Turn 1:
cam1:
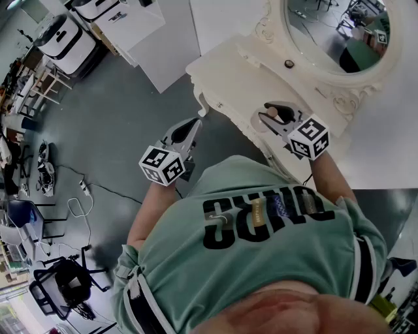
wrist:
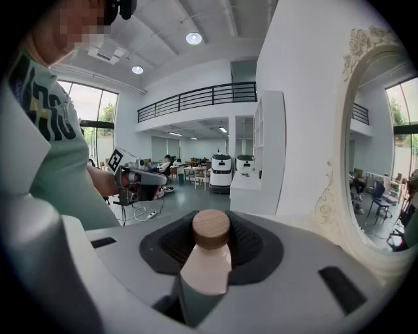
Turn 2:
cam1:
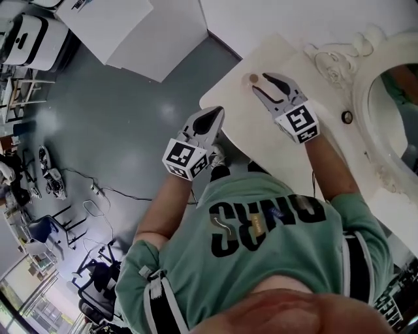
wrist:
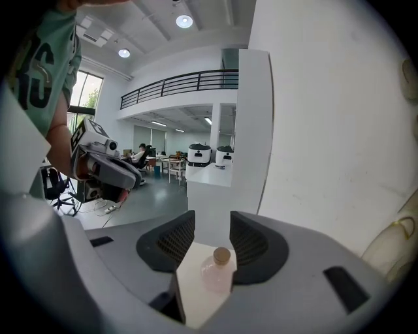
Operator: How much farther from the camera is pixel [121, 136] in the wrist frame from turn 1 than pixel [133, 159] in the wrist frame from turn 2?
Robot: 5.2 ft.
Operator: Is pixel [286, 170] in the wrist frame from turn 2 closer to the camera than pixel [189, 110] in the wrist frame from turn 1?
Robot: Yes.
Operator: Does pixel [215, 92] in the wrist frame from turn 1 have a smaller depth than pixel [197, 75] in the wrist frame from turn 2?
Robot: No.
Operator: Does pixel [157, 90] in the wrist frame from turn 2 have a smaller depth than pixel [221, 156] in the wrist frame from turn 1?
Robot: No.
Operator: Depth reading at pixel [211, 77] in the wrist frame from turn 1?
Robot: 10.5 ft.
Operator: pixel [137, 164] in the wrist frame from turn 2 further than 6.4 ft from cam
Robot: Yes.
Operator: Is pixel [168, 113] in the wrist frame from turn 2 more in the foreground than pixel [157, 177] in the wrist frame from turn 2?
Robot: No.
